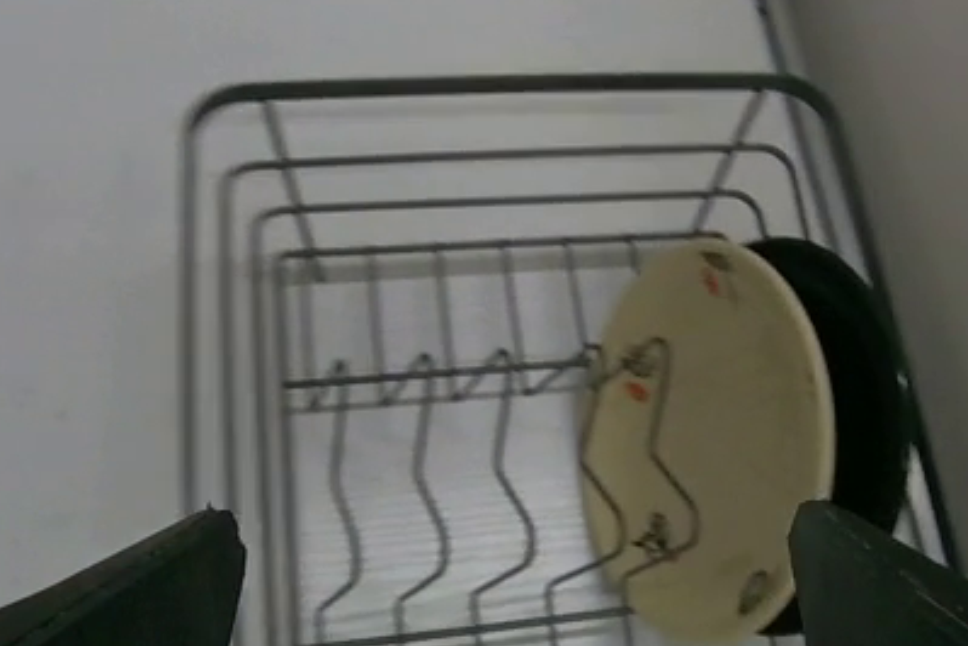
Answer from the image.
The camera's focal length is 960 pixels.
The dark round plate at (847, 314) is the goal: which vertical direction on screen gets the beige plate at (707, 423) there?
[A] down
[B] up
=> B
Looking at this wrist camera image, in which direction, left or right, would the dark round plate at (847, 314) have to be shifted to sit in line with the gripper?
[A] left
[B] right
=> A
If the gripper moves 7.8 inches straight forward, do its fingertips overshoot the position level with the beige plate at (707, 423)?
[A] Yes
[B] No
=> A
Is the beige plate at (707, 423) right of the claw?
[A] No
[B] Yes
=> B
